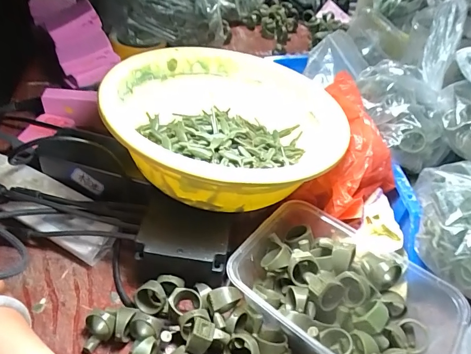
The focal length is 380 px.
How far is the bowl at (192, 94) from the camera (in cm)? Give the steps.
Endpoints: (97, 93), (344, 154)
Physical size ≈ 25.6 cm
Size in pixels = sqrt((344 - 97)^2 + (154 - 93)^2) = 254 px
Depth = focal length * physical size / size in pixels = 380 * 25.6 / 254 = 38.3 cm
